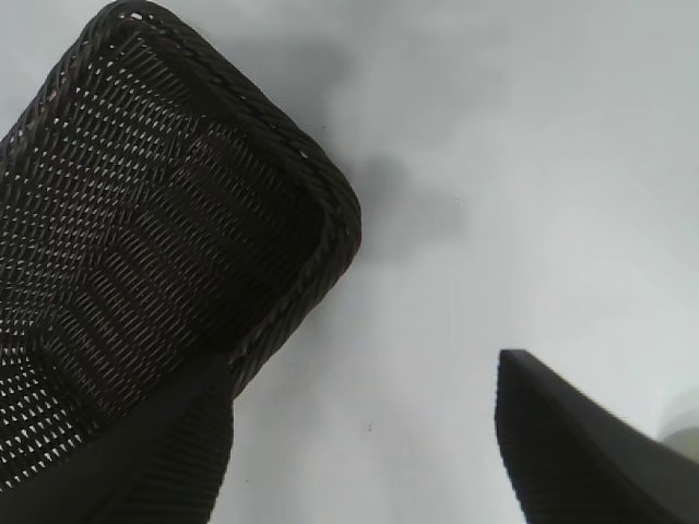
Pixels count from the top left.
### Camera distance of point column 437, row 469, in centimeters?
30.9 cm

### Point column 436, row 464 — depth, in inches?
12.2 in

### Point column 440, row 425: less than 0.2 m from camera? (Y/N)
N

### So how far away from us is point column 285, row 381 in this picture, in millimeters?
339 mm

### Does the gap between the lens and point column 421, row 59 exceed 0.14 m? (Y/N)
Y

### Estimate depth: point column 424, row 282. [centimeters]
32.1 cm

